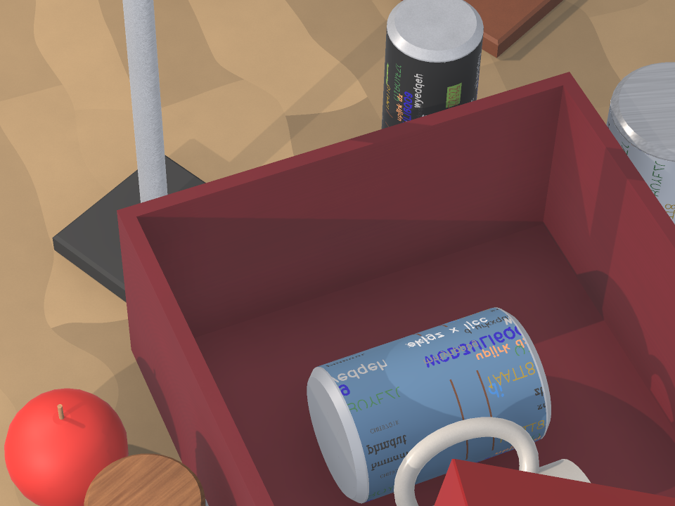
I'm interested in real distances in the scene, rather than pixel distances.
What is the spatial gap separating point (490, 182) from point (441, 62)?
8.2 cm

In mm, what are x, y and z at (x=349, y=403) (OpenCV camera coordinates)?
(6, 76, 1021)

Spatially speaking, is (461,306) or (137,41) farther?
(461,306)

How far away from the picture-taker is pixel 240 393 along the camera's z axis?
111.3 centimetres

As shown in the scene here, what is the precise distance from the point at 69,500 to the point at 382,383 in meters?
0.170

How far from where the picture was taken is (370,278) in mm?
1164

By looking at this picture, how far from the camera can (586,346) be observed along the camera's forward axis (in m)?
1.137

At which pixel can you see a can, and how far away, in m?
[425,398], 1.028 m

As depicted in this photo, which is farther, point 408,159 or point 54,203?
point 54,203

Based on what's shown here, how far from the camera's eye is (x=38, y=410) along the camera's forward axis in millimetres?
1039

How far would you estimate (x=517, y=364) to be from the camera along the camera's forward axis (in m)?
1.042

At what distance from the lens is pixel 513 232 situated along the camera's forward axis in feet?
3.896

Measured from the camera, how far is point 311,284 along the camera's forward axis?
45.07 inches

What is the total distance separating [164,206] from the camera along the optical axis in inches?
41.09

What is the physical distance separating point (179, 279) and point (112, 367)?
0.072 m

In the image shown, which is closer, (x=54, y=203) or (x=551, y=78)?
(x=551, y=78)

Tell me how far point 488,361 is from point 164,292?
0.169m

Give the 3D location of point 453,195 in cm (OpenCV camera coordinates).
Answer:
(6.4, -3.2, 113.6)
